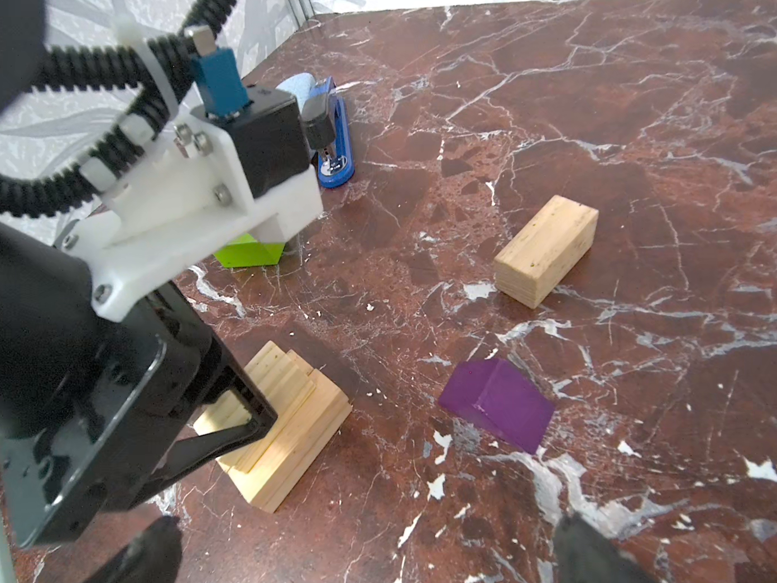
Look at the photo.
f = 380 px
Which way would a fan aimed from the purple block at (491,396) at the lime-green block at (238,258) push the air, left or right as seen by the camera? Left
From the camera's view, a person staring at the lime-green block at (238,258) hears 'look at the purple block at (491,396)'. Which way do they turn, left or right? Right
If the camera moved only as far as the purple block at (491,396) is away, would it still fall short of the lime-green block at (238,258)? Yes
